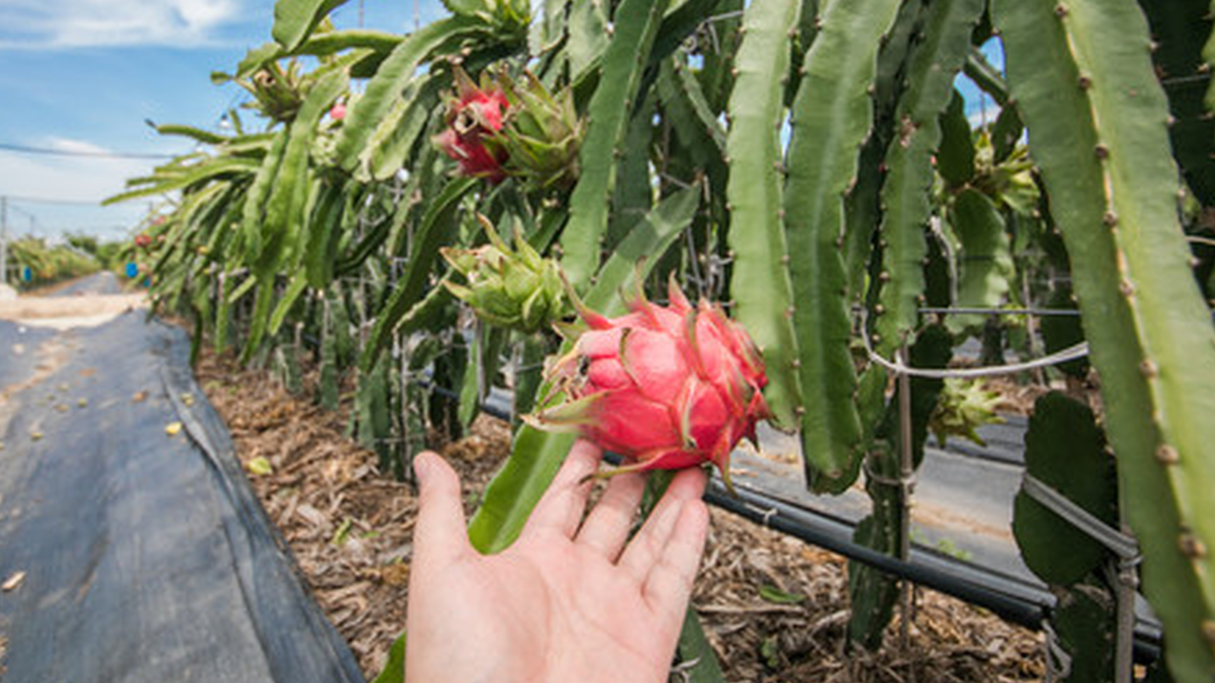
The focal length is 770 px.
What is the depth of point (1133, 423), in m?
0.27
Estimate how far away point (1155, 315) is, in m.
0.28
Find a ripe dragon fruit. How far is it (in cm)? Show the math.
Position in the image: (661, 384)
Endpoints: (547, 378), (764, 387)
Span in pixels = √((764 − 547)² + (387 − 378)²) = 217 px
Real span ≈ 11.5 cm
Depth = focal length × real span ÷ span in pixels = 770 × 11.5 ÷ 217 = 40.8 cm
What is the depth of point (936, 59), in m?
0.45
